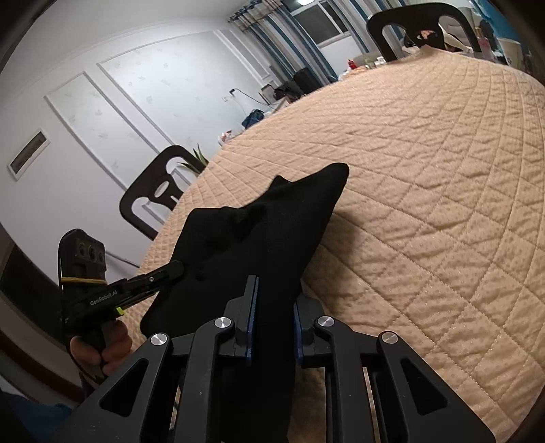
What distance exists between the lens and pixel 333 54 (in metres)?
2.893

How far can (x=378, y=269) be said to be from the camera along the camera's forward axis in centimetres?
12.8

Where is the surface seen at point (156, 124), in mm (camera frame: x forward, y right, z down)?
(1565, -1056, -962)

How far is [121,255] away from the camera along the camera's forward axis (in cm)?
121.4

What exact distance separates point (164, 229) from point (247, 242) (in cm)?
44.6

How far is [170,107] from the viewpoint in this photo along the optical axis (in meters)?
1.688

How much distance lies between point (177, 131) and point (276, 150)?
181.1cm

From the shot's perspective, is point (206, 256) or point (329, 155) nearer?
point (206, 256)

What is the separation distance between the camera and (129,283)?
16.5cm

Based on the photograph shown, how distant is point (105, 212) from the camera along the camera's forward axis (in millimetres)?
1156

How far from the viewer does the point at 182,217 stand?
1.617 feet

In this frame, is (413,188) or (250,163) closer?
(413,188)

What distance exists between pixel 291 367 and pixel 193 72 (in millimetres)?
2913

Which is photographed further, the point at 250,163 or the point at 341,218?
the point at 250,163

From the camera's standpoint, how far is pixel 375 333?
3.99 inches

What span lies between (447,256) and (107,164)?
1812 mm

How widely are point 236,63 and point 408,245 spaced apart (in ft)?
12.495

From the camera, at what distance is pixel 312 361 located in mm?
67

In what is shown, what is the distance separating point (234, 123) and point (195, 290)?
2.621 meters

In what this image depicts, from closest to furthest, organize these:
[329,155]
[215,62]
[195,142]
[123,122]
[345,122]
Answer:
1. [329,155]
2. [345,122]
3. [123,122]
4. [195,142]
5. [215,62]

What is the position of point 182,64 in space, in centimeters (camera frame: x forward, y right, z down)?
(182.8, -109.7, -202.4)

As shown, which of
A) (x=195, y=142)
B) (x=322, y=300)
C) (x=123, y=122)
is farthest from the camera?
(x=195, y=142)

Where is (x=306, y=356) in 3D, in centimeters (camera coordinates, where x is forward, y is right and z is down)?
(6.6, 1.3, 4.8)
